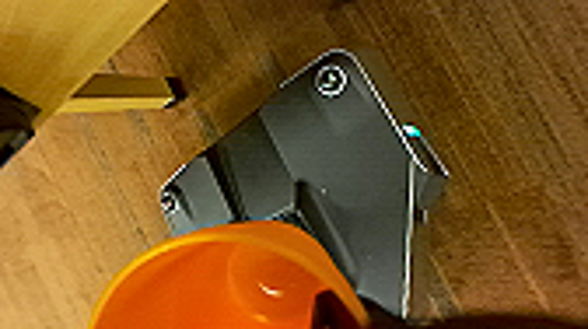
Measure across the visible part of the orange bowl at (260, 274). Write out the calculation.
True size: about 8.8 cm
Endpoints: (120, 274), (341, 274)
Size in pixels = 341 - 120 = 221 px
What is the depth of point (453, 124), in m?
0.751
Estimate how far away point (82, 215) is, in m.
1.563
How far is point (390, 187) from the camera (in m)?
0.541
